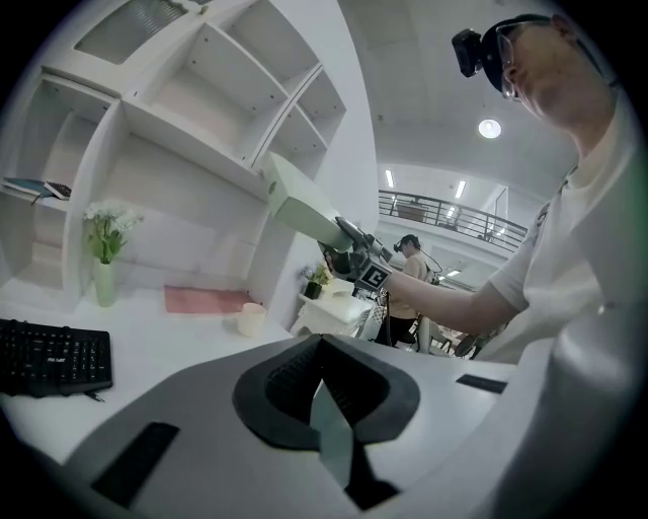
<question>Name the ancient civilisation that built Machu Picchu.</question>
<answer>Machu Picchu was built by the Inca civilisation.</answer>
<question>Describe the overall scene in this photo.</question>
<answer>A fisheye view shows a white desk with open shelves above it, holding a keyboard, flowers and a few other items. On the right, a person wearing glasses and a head-mounted device holds a gripper-like tool with a pale box-shaped object at its end. Another person stands in the background of a large bright room with an upper-level railing.</answer>
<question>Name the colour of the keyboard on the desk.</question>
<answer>Black</answer>
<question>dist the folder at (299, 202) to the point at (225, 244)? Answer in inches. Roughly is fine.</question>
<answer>21</answer>
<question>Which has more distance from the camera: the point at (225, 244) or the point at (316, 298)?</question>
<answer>point at (316, 298)</answer>
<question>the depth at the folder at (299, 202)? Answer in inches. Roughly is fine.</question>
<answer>11</answer>
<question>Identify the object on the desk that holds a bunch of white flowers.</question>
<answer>A pale green vase</answer>
